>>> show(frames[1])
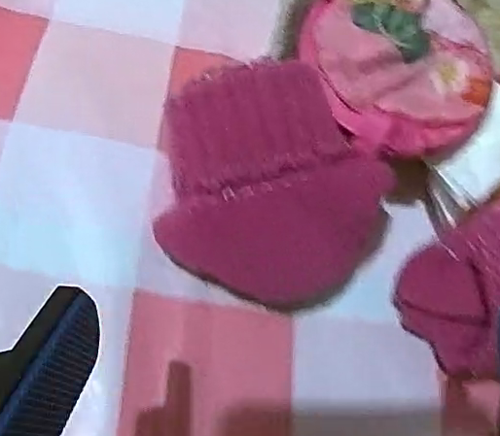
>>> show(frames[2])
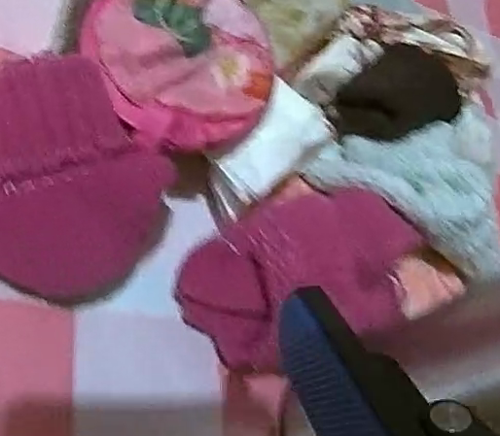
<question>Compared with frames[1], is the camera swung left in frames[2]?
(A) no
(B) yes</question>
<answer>A</answer>
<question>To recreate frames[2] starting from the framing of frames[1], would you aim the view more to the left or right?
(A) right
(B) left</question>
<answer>A</answer>
